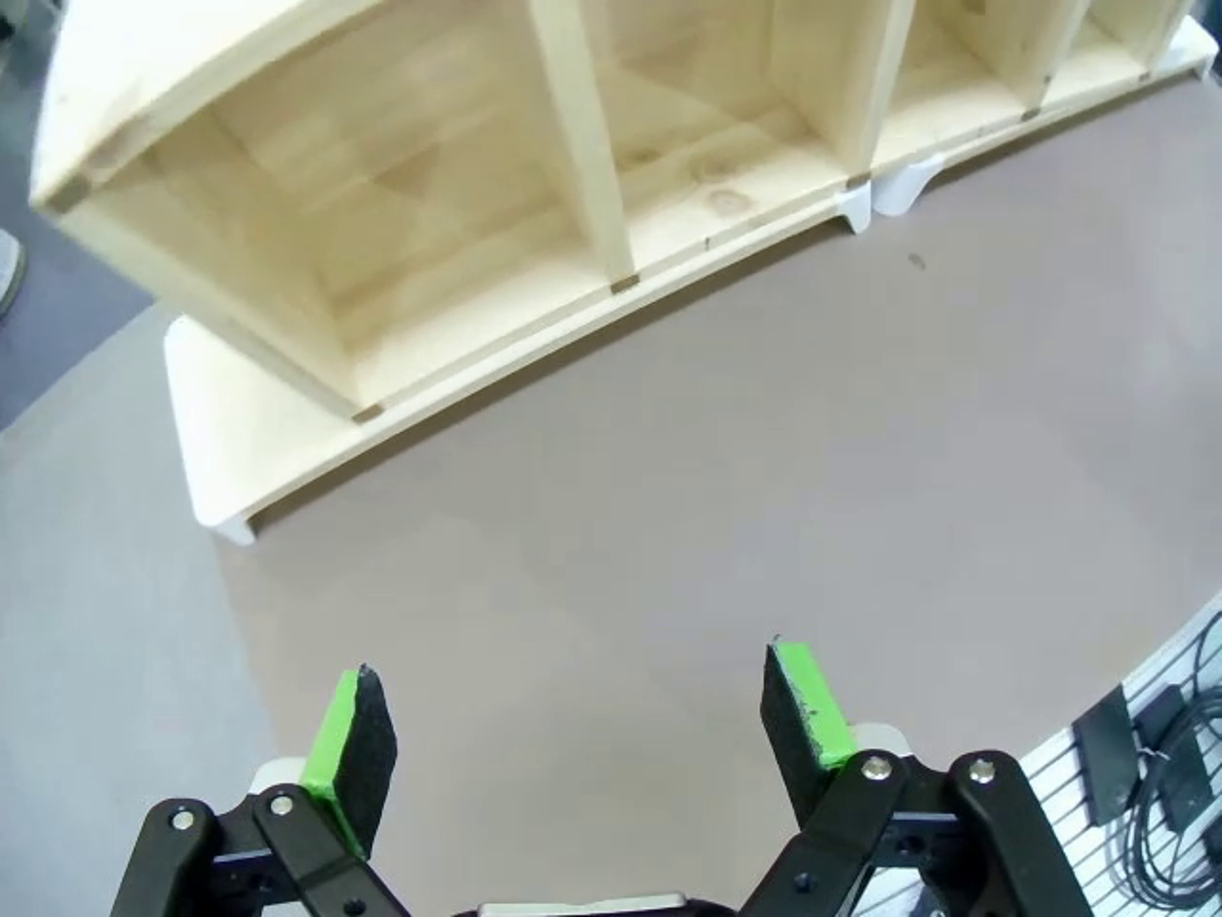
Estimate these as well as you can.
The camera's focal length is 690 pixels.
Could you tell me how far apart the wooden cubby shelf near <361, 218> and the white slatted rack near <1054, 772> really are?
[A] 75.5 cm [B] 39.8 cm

A

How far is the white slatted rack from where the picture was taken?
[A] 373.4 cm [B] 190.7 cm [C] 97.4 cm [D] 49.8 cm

D

